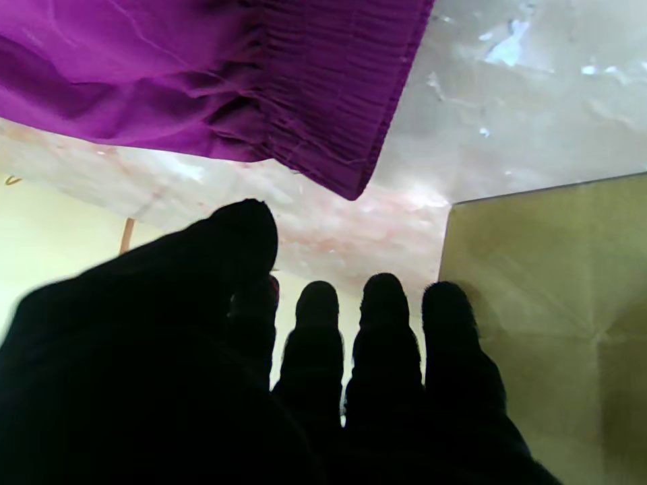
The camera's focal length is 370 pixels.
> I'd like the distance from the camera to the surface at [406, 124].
14.1 cm
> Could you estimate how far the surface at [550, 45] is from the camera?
10.0 cm
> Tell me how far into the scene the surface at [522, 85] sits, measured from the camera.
11.3 cm
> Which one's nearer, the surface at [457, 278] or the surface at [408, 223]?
the surface at [457, 278]
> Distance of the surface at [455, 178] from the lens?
16.2 cm
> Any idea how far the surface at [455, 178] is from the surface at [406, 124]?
3.7 cm
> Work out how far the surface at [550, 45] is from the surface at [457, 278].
9.2 cm
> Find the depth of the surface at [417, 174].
16.7 cm
